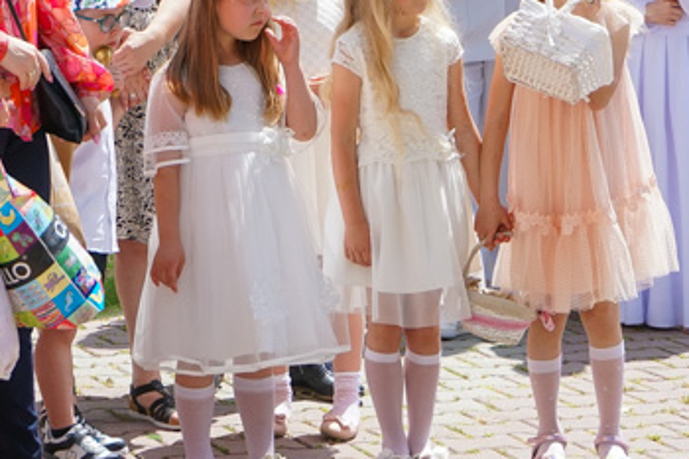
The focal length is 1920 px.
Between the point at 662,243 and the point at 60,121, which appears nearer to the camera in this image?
the point at 60,121

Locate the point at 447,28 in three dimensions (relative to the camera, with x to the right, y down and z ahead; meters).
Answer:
(0.32, -0.62, 5.90)

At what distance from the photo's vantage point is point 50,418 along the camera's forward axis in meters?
6.00

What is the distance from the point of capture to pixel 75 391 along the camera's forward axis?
261 inches

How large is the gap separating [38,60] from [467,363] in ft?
9.94

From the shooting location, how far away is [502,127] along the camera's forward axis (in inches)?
238

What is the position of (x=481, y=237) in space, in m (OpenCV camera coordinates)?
(0.41, 0.02, 5.83)

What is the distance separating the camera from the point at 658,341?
7725 millimetres

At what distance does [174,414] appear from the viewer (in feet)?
21.3

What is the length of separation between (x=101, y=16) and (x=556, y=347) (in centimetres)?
172

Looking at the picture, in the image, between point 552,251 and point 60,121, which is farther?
point 552,251

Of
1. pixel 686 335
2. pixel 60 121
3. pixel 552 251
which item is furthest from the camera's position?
pixel 686 335

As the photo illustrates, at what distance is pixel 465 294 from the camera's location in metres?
5.82

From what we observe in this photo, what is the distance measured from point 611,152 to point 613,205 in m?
0.18

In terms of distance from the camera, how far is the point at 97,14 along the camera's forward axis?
18.4 ft

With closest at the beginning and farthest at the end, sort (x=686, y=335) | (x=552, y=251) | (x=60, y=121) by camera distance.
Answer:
(x=60, y=121) → (x=552, y=251) → (x=686, y=335)

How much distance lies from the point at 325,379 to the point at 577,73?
66.0 inches

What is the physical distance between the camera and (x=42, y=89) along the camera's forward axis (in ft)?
16.3

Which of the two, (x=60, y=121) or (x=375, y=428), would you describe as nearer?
(x=60, y=121)

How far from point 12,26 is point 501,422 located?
2.44m

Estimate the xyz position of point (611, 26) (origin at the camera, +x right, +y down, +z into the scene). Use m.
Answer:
(0.85, -0.64, 6.07)

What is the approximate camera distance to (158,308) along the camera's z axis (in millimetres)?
5567

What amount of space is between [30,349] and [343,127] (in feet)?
3.97
